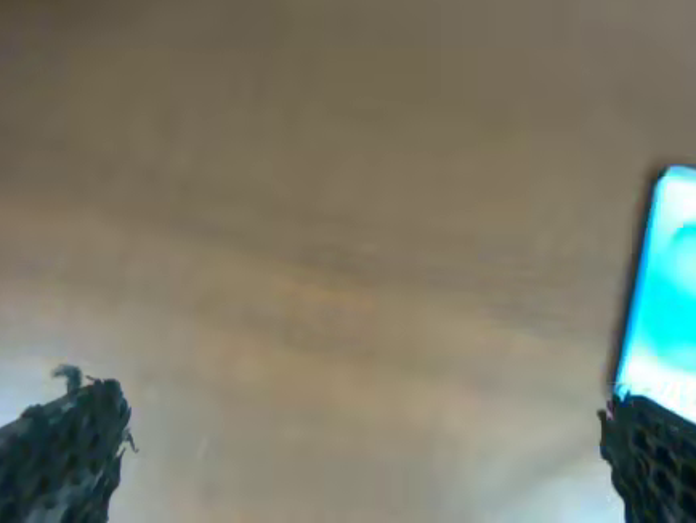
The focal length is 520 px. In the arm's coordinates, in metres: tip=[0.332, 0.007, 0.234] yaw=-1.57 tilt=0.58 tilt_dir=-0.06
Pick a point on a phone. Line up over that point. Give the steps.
Phone: at (687, 328)
Spot straight below the gripper: (358, 331)
Offset right in the image ≈ 0.220 m
Offset up in the image ≈ 0.005 m
Image right, in the arm's axes = (cos(yaw), sin(yaw)) = (cos(-1.57), sin(-1.57)) = (0.001, -1.000)
Image up, in the arm's axes = (-sin(yaw), cos(yaw)) = (1.000, 0.001)
Move = offset right × image right + offset up × image up = 0.220 × (0.001, -1.000) + 0.005 × (1.000, 0.001) = (0.005, -0.220) m
Goal = tip + move = (0.332, 0.007) + (0.005, -0.220) = (0.337, -0.213) m
Distance to move = √(0.005² + (-0.220)²) = 0.220 m
Lined up to begin with (within 0.02 m)? 0.220 ≥ 0.02, so no
